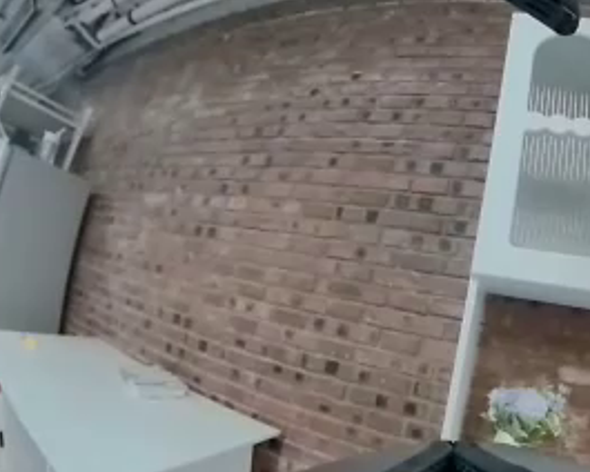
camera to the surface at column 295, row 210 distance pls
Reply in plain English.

It's 1.186 metres away.

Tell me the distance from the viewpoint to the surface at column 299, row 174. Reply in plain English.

1.220 metres.

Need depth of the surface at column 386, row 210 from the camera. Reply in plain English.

Depth: 0.995 metres.

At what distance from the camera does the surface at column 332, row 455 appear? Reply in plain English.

Maybe 0.893 metres.

